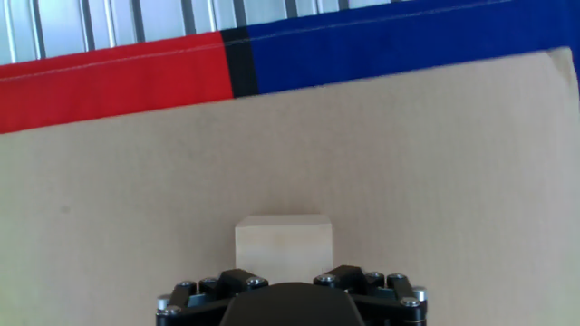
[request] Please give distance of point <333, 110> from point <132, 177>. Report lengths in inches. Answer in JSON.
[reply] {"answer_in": 6.5}
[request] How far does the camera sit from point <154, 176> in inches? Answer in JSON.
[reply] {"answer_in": 12.5}
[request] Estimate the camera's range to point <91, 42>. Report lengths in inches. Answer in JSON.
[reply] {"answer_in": 12.6}
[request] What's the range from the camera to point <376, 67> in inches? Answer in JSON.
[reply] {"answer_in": 12.5}
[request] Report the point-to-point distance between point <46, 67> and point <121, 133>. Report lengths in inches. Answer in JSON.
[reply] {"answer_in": 3.1}
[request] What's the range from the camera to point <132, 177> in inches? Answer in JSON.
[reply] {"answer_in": 12.5}
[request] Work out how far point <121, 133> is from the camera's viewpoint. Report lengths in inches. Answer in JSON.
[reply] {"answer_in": 12.5}
